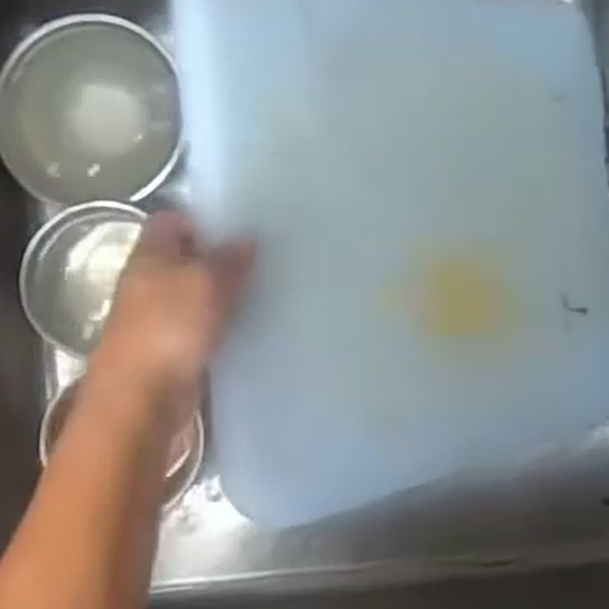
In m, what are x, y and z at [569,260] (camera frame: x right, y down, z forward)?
(0.209, -0.035, 0.743)

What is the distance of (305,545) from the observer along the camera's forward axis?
825mm

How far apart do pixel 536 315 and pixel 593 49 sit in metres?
0.226

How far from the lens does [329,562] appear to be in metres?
0.823

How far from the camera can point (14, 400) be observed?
2.427 ft

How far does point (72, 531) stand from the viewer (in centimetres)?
42.1

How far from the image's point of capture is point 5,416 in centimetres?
72.5

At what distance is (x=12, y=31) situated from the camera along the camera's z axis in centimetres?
81.5

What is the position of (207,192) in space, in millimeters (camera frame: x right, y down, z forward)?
(-56, -67, 568)

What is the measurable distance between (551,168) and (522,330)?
0.128 meters

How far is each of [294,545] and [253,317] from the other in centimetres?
30.8

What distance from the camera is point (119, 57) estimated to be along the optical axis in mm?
771

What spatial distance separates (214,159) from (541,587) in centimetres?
37.7

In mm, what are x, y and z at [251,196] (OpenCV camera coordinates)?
(-31, -66, 579)

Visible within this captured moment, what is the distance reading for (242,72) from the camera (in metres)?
0.564

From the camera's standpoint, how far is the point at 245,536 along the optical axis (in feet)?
2.693
